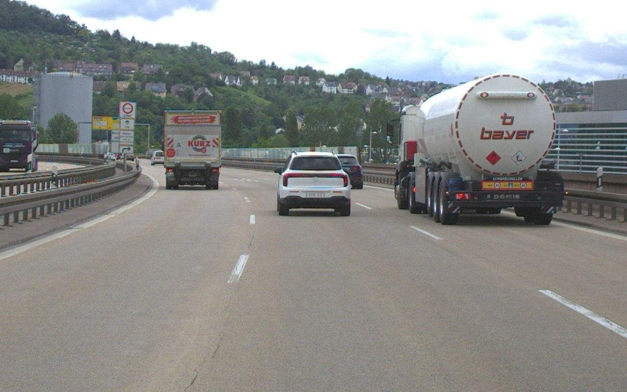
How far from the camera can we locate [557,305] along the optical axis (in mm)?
17004

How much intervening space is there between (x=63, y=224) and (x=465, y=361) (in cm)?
2241

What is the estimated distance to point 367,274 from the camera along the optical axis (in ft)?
68.6

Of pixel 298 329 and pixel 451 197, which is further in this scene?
pixel 451 197

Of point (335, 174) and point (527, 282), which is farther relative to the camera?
point (335, 174)

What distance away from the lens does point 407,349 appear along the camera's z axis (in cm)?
1299

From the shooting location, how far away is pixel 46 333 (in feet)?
46.0

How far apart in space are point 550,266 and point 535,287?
393 centimetres

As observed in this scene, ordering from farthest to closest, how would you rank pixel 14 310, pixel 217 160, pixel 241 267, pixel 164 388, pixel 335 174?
pixel 217 160
pixel 335 174
pixel 241 267
pixel 14 310
pixel 164 388

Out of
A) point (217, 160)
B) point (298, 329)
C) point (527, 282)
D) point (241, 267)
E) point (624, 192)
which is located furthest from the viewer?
point (217, 160)

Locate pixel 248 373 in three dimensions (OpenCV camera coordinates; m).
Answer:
(-0.45, 1.23, 11.47)

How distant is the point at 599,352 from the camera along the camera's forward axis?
1293 cm

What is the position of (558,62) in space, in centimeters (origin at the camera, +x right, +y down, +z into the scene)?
(527, -285, 3544)

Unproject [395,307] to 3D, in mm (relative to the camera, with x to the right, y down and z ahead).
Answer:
(827, 1114, 16548)

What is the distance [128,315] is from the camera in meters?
15.6

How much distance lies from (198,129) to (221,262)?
48.8 m

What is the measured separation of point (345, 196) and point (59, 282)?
2192cm

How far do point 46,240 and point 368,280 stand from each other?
1084 cm

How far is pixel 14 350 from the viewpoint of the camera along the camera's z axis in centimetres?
1276

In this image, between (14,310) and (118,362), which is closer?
(118,362)

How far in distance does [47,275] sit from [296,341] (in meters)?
7.68

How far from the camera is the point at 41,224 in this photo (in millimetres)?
33437

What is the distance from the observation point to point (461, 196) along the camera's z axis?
3731cm
